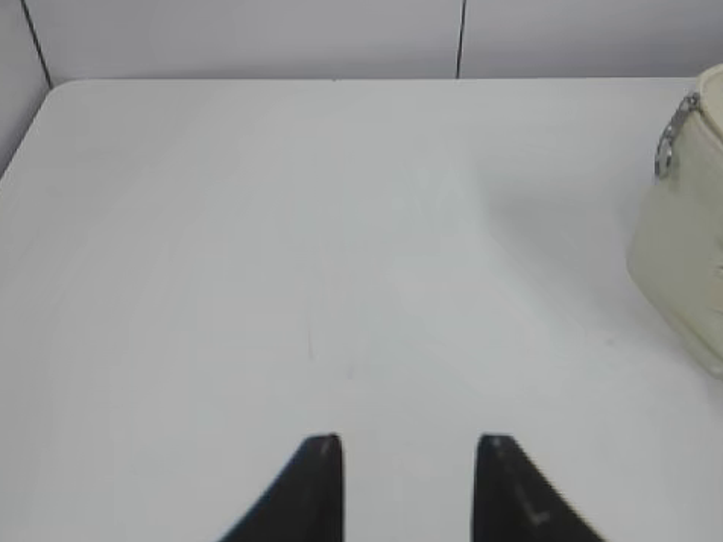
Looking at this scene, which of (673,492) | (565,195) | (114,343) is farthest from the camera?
(565,195)

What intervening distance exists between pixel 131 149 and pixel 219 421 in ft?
0.998

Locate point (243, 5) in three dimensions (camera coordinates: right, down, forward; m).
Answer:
(-0.108, -0.244, 0.698)

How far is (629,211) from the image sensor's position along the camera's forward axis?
57.4cm

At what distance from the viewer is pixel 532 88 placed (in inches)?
28.16

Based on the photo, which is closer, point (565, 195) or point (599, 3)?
point (565, 195)

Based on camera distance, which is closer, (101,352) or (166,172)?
(101,352)

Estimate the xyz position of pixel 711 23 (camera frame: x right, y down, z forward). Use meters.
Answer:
(0.348, -0.246, 0.739)

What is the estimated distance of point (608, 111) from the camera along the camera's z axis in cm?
68.4

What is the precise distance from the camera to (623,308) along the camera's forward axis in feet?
1.631

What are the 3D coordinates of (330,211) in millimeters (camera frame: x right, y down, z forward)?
(-24, -46, 580)

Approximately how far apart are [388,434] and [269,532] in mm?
346

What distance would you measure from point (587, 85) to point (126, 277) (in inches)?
18.19

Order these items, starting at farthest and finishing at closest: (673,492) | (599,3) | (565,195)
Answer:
(599,3) → (565,195) → (673,492)

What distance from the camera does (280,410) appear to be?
0.441 metres

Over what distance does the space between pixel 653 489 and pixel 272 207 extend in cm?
33.8

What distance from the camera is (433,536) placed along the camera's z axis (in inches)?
14.97

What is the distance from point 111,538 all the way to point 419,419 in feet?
0.573

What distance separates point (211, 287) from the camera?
0.519 metres

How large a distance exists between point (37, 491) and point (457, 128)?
0.439m

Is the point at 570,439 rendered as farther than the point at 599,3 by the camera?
No

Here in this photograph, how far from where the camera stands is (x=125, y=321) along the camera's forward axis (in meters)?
0.498

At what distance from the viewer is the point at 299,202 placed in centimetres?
58.9
